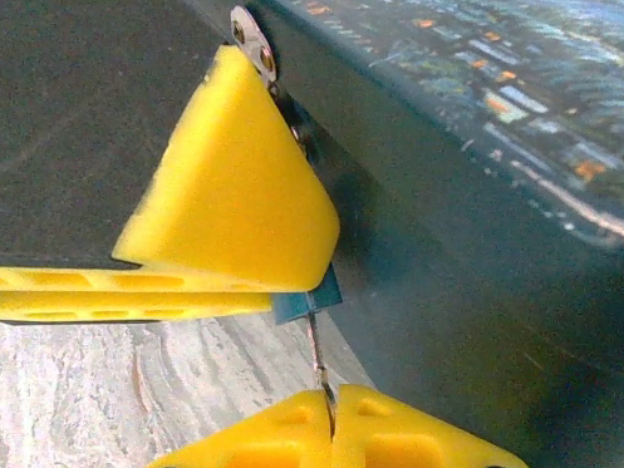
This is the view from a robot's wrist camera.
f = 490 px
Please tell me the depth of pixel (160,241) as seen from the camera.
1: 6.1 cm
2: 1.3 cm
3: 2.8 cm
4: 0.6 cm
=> 1
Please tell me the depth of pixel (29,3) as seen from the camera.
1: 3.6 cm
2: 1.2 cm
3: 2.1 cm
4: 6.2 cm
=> 4
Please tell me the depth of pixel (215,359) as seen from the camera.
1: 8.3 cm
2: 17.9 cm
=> 2
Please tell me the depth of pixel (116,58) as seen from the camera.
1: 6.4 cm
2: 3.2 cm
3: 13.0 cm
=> 1
